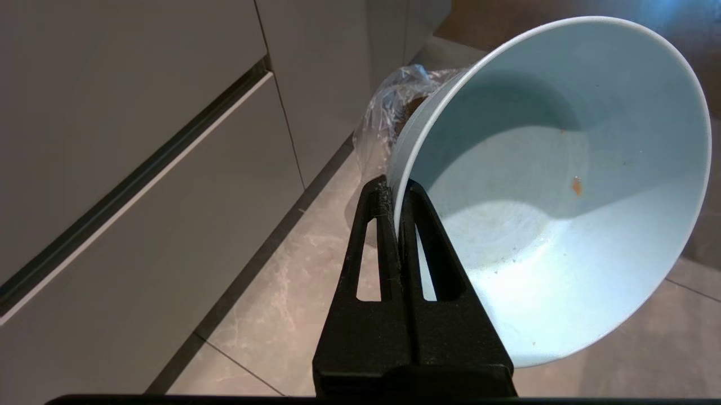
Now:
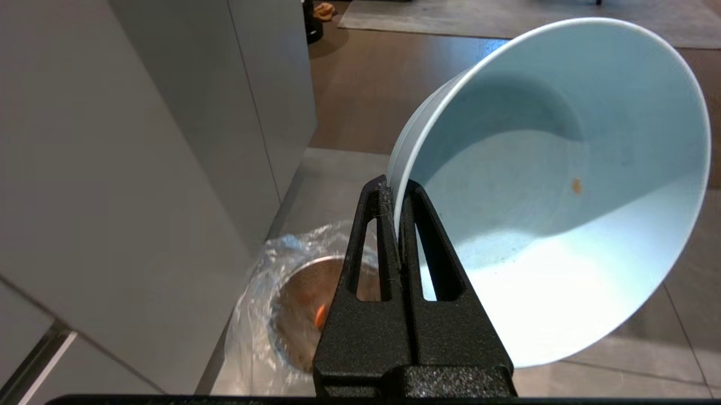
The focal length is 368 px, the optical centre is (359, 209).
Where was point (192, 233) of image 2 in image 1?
[344, 49]
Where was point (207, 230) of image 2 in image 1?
[352, 55]
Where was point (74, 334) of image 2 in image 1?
[273, 74]
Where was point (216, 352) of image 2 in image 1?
[326, 172]
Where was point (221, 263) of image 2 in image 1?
[353, 91]
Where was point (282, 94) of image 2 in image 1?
out of view
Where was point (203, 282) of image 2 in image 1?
[339, 97]
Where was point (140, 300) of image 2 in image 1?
[306, 79]
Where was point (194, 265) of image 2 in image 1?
[338, 78]
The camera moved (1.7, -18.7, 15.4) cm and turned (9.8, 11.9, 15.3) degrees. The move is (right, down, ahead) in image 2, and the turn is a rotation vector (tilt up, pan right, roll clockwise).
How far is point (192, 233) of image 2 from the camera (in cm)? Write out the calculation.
Same point in image 1: (344, 49)
Lens distortion: small
Corrected for the turn = (344, 49) rotated by (-9.8, -11.9, -15.3) degrees = (236, 133)
Parallax in y = 133 − 233 = -100 px
Pixels from centre = 133 − 209 = -76 px
Depth = (focal length × move down − pixels from centre × move ahead) ÷ parallax = (368 × (-18.7) − (-76) × 15.4) ÷ (-100) = (-6881.6 − (-1170.4)) ÷ (-100) = -5711.2 ÷ (-100) = 57.1 cm
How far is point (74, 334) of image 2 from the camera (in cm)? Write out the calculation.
Same point in image 1: (273, 74)
Lens distortion: small
Corrected for the turn = (273, 74) rotated by (-9.8, -11.9, -15.3) degrees = (167, 172)
Parallax in y = 172 − 334 = -162 px
Pixels from centre = 172 − 209 = -37 px
Depth = (focal length × move down − pixels from centre × move ahead) ÷ parallax = (368 × (-18.7) − (-37) × 15.4) ÷ (-162) = (-6881.6 − (-569.8)) ÷ (-162) = -6311.8 ÷ (-162) = 39.0 cm
